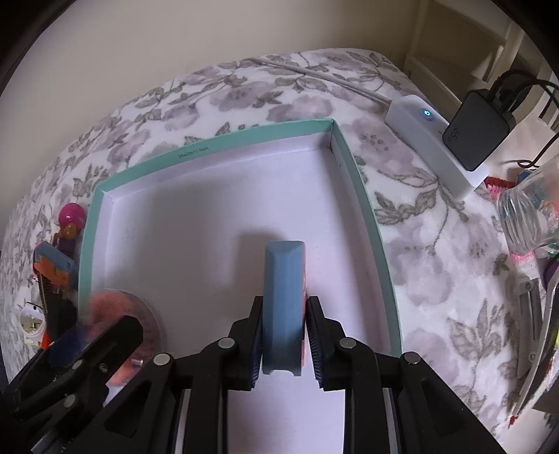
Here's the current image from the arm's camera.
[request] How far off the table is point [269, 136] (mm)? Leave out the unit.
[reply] 20
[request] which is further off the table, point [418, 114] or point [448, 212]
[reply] point [418, 114]
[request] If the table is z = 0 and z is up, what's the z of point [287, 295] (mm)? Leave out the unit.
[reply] 44
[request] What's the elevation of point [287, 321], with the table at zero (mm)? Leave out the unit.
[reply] 43
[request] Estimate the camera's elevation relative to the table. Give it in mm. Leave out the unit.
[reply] 141
